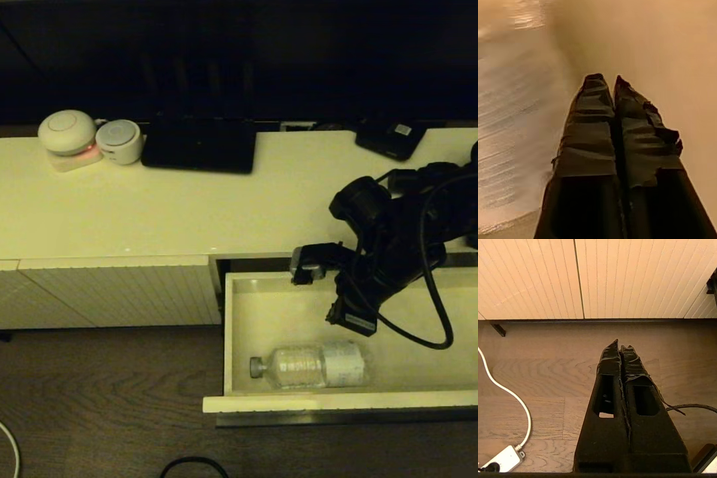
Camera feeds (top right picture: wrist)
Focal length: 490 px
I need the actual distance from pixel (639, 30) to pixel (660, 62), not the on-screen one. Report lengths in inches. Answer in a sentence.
The distance of pixel (639, 30) from pixel (660, 62) is about 0.6in.
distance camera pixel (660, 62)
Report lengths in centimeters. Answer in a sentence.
In this image, the depth of pixel (660, 62) is roughly 20.2cm.
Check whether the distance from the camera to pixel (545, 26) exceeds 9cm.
yep
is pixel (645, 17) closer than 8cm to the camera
nope
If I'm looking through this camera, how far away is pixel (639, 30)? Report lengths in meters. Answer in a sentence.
The range from the camera to pixel (639, 30) is 0.197m.
